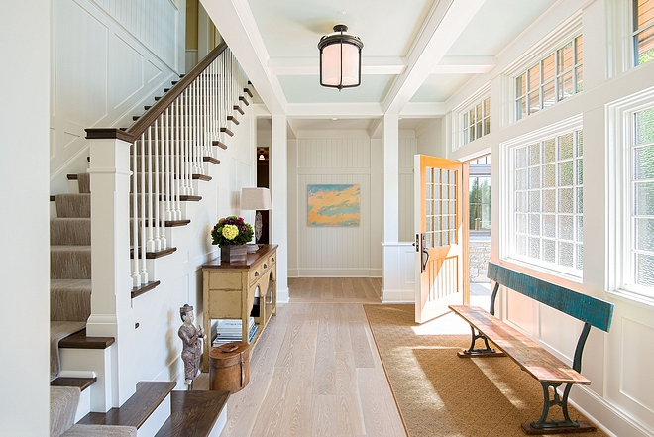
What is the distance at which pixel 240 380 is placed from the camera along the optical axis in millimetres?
2729

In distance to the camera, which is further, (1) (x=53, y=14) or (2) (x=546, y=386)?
(1) (x=53, y=14)

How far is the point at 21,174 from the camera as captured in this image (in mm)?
702

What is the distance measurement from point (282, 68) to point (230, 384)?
10.1ft

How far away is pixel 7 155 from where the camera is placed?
0.67m

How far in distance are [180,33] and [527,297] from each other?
17.7 feet

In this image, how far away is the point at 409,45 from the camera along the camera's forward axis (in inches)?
134

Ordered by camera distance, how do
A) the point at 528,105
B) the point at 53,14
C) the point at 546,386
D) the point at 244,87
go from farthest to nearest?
the point at 244,87
the point at 528,105
the point at 53,14
the point at 546,386

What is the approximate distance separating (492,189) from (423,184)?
29.9 inches

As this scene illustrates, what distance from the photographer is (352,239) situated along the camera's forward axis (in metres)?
7.21

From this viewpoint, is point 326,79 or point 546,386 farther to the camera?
point 326,79

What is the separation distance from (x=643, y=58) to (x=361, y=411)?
2.84 meters

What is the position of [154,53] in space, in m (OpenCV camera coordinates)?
(-2.10, -2.01, 4.31)

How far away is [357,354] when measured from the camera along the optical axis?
11.2 feet

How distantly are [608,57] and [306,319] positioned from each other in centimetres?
378

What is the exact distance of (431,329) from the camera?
13.5ft

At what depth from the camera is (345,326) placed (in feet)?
13.8

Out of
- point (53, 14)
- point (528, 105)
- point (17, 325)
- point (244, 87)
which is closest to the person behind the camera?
point (17, 325)

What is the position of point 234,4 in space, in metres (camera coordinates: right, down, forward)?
(-0.62, -1.44, 2.39)

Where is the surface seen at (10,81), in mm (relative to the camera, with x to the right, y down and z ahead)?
(-600, -259, 674)

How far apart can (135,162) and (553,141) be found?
3205mm

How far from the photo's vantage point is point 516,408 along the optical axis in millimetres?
2455
